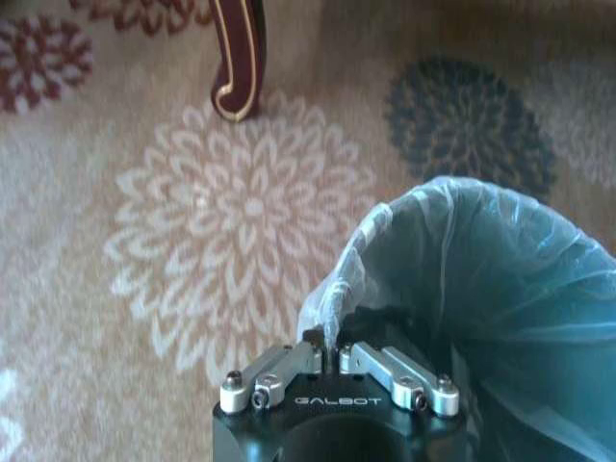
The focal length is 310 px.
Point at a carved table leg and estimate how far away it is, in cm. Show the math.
Pixel: (236, 58)
Edge pixels: (222, 60), (265, 61)
Size in the image = sqrt((265 - 222)^2 + (61 - 60)^2) = 43 px
Real size: about 8.1 cm
Depth = focal length * real size / size in the image = 310 * 8.1 / 43 = 58.4 cm
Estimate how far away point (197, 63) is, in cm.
74.0
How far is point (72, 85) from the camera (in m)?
0.675
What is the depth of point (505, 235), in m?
0.222
